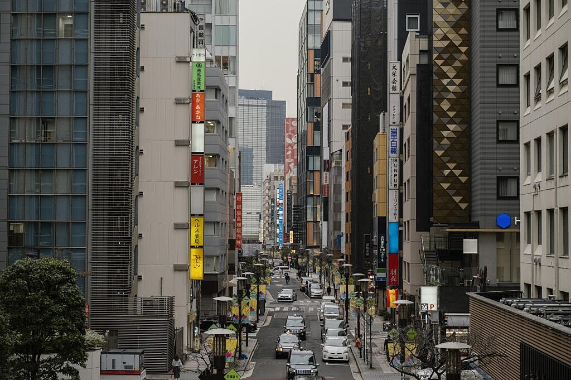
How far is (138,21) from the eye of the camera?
52750mm

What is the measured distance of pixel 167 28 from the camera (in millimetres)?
59656

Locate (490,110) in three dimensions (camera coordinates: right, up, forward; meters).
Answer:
(13.54, 5.22, 55.38)

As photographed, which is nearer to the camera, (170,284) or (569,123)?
(569,123)

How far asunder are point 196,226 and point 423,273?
1745cm

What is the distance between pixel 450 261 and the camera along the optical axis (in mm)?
59188

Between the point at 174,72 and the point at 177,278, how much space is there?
1451 centimetres

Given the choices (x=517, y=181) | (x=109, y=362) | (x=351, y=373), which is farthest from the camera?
(x=517, y=181)

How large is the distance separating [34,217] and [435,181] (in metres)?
27.4

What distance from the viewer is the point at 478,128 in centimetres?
5591

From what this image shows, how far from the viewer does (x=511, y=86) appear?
55.2 metres

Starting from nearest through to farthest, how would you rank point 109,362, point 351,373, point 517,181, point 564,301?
point 564,301 → point 109,362 → point 351,373 → point 517,181

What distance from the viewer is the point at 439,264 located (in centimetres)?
5981

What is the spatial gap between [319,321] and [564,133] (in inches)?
1891

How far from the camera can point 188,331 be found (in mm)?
57938

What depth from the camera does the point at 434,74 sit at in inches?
2335

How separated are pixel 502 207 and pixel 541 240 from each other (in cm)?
2030

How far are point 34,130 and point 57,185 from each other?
3.45 metres

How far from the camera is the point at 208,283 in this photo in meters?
76.1

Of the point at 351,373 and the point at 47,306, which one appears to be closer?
the point at 47,306

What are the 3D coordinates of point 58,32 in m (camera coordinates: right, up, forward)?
(-13.21, 9.19, 48.97)

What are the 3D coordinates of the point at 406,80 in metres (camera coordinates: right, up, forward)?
(9.90, 8.96, 68.94)
